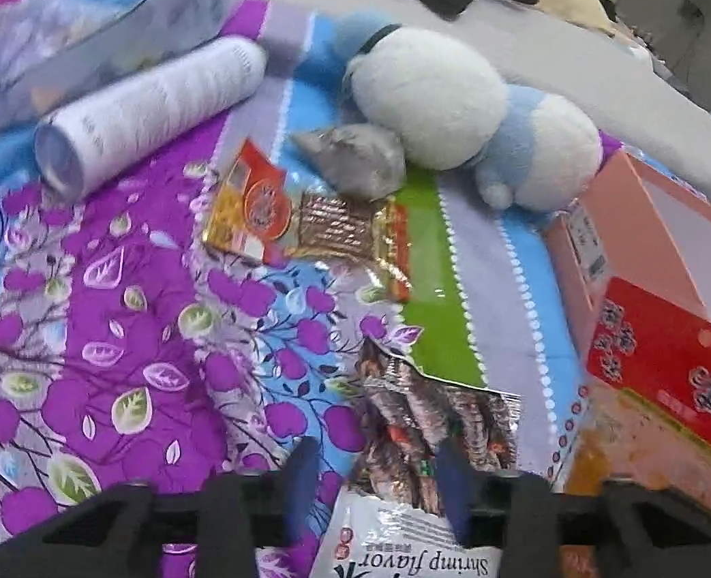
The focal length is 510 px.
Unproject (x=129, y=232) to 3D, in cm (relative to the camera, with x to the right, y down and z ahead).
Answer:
(-13.0, -3.4, 27.3)

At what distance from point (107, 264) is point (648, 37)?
7.695ft

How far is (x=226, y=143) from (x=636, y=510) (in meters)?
0.362

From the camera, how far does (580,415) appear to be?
19.5 centimetres

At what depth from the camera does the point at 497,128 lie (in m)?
0.401

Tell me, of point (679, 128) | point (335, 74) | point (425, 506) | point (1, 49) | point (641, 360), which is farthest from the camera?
point (679, 128)

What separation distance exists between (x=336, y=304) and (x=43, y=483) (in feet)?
0.665

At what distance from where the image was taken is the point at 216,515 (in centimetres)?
8.1

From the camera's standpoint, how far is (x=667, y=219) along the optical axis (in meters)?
0.419

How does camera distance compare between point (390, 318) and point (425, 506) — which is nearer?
point (425, 506)

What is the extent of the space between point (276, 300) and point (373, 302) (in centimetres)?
6.7

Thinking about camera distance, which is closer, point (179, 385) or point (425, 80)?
point (179, 385)

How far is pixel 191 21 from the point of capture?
0.317 m

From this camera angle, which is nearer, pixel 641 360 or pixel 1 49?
pixel 641 360

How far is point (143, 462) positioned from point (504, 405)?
0.706ft

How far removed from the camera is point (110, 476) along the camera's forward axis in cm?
19.4

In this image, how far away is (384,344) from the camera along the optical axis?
12.26 inches

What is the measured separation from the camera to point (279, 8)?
43.9 cm

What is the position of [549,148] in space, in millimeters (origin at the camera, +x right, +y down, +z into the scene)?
(161, -120, 396)

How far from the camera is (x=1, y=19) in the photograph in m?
0.290

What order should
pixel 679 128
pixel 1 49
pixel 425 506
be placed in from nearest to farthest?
pixel 425 506
pixel 1 49
pixel 679 128

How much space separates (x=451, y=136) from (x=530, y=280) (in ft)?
0.429

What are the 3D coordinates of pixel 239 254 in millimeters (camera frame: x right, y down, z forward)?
(-71, -22, 308)
